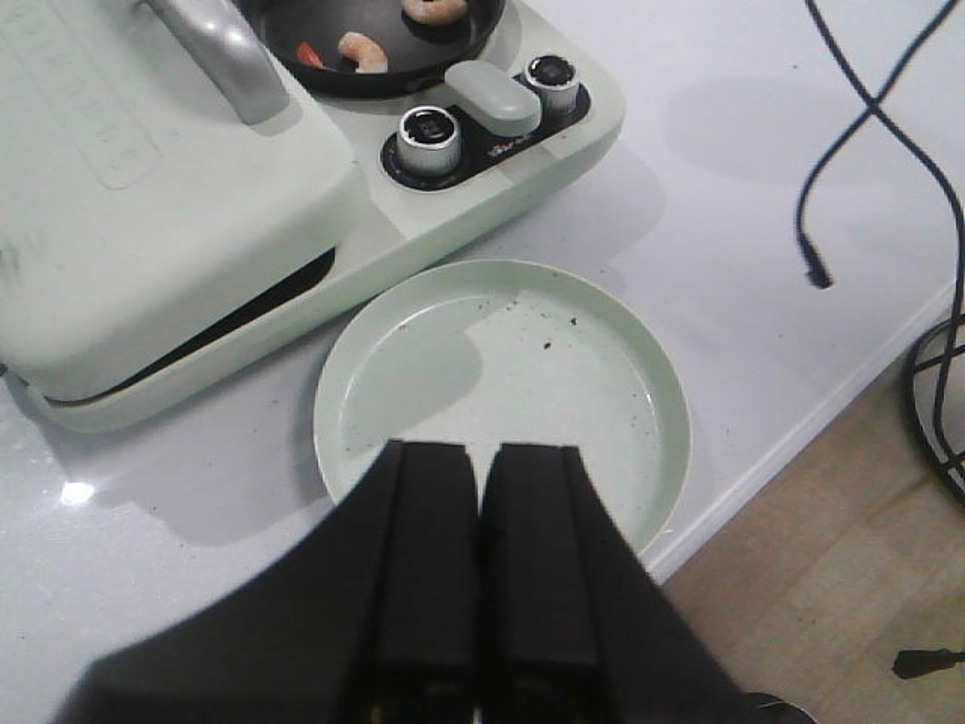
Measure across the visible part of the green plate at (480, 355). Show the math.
True size ≈ 18.4 cm
Opposite edges: (326, 364), (687, 424)
Apparent size = sqrt((687 - 326)^2 + (424 - 364)^2) = 366 px
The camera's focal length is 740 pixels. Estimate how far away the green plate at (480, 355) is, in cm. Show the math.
Depth = focal length * true size / apparent size = 740 * 18.4 / 366 = 37.2 cm
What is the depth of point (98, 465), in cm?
35.8
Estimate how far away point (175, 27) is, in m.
0.343
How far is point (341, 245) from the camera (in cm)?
36.6
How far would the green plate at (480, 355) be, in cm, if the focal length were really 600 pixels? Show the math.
Depth = focal length * true size / apparent size = 600 * 18.4 / 366 = 30.2 cm
